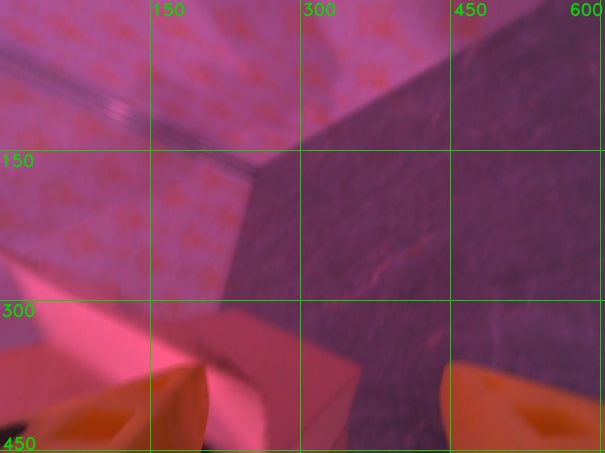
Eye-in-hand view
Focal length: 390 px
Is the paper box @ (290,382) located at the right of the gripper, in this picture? No
